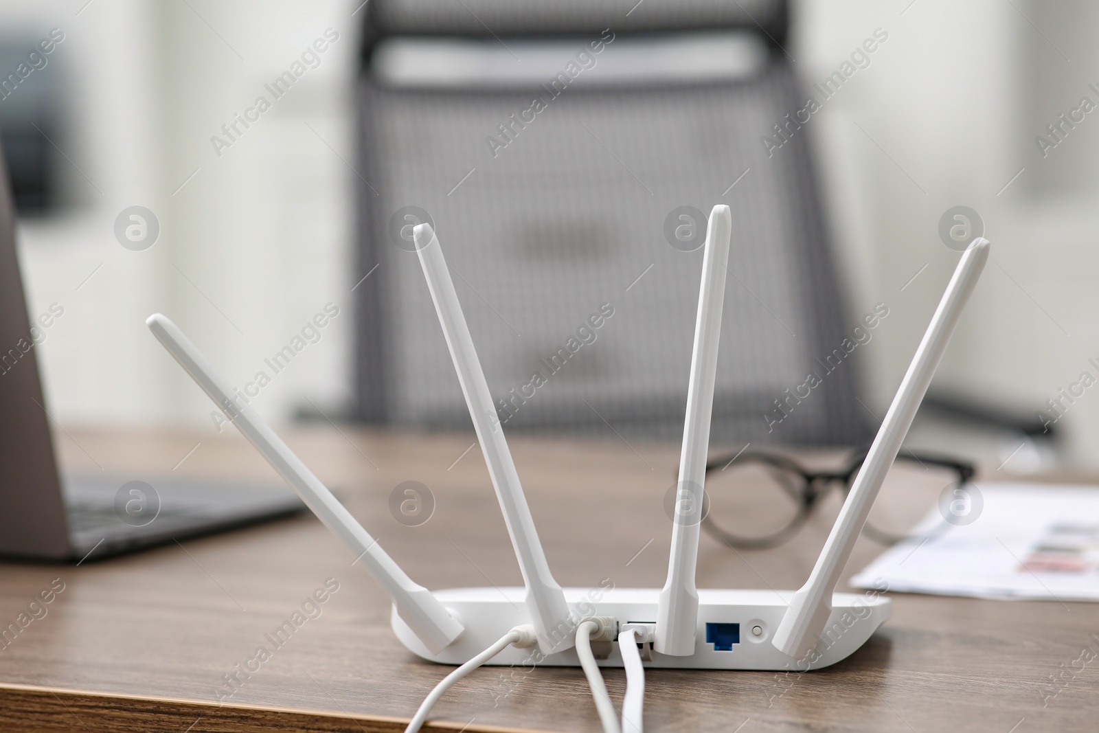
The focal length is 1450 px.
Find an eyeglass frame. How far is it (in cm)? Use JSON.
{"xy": [818, 491], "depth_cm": 76.4}
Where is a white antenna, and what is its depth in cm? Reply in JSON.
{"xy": [696, 448], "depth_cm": 49.8}
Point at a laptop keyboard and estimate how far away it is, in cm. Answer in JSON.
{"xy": [112, 521], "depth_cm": 72.8}
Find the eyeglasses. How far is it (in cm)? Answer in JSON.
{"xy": [798, 489], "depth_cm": 81.3}
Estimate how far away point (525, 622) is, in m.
0.528
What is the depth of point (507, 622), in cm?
52.9
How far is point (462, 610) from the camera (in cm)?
53.1
